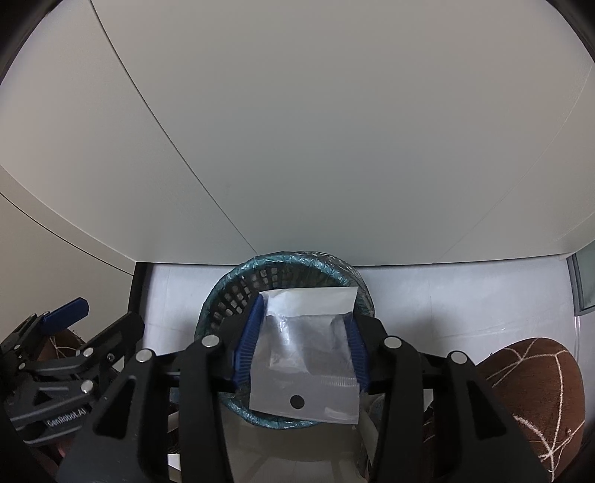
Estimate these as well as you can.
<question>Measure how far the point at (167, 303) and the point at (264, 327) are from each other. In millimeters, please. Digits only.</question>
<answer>676</answer>
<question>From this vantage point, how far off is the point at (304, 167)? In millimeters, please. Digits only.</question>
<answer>211</answer>
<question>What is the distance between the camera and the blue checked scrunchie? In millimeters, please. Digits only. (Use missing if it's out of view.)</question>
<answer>missing</answer>
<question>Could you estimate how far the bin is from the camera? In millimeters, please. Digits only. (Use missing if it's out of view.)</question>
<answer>354</answer>
